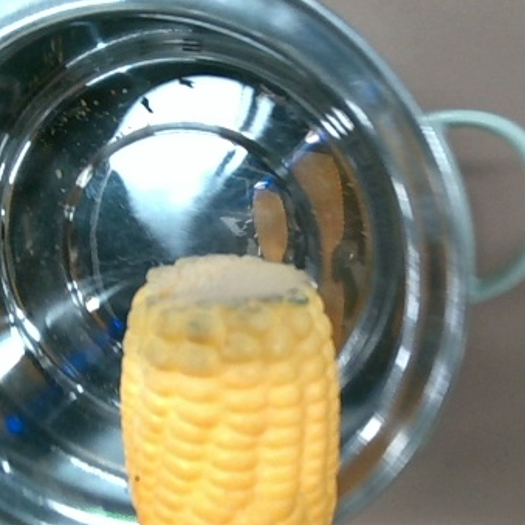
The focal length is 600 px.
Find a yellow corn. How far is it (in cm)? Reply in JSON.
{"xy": [229, 381], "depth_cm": 10.4}
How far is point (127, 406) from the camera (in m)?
0.114
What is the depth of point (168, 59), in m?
0.269
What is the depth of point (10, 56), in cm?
22.0
